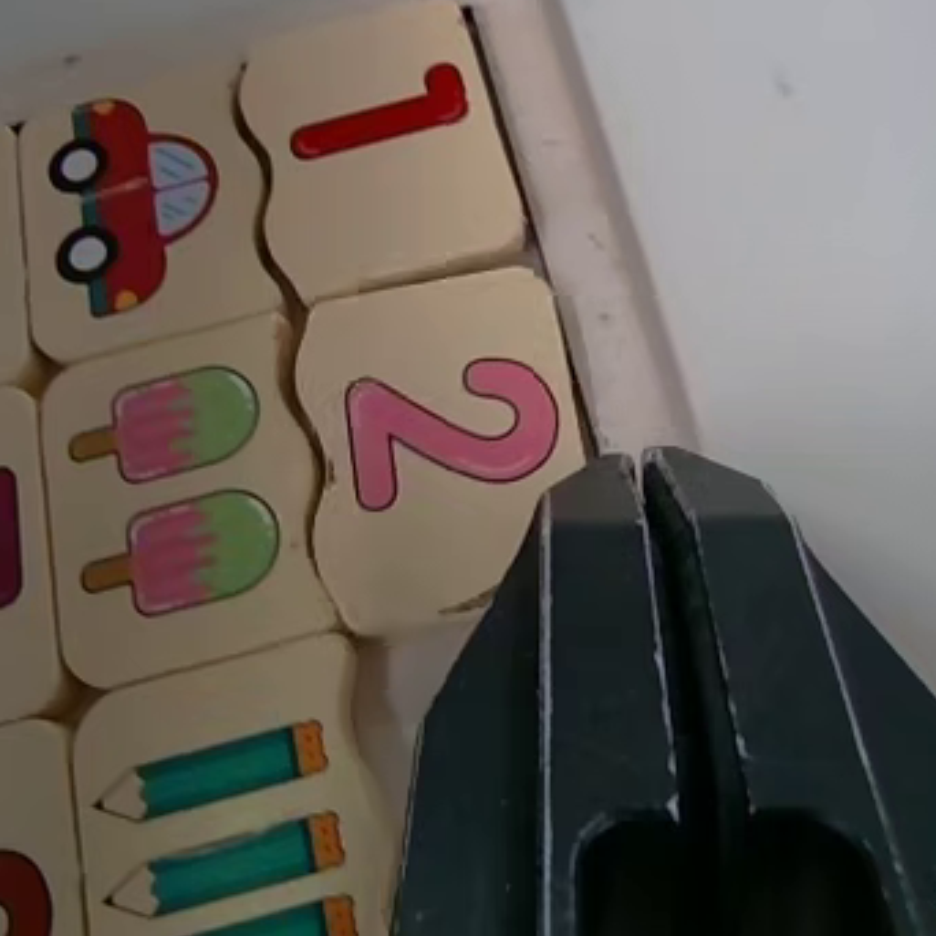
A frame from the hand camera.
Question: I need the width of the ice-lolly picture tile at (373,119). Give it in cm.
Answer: about 2.6 cm

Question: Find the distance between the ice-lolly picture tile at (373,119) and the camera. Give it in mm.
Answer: about 123 mm

